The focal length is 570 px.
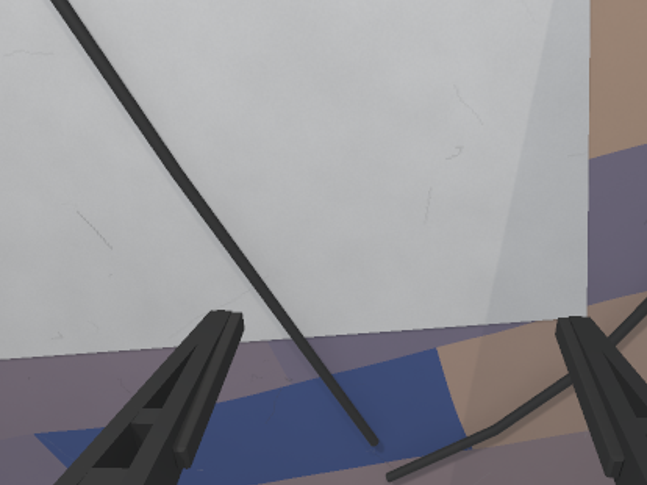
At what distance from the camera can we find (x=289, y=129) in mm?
173

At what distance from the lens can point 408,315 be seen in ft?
0.648

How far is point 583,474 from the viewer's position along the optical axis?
22.1 centimetres

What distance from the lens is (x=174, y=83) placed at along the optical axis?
0.172m

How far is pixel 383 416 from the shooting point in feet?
0.733

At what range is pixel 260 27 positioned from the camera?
0.160 meters

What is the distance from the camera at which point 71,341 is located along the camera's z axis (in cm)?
22.9

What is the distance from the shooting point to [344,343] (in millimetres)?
209

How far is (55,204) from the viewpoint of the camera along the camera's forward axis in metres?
0.200
